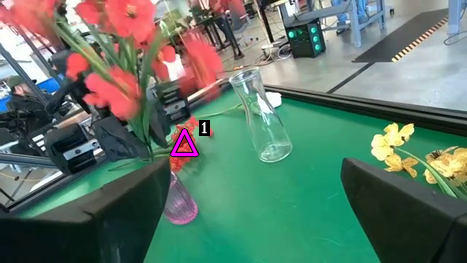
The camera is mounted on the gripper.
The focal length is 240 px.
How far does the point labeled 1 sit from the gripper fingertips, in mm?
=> 388 mm.
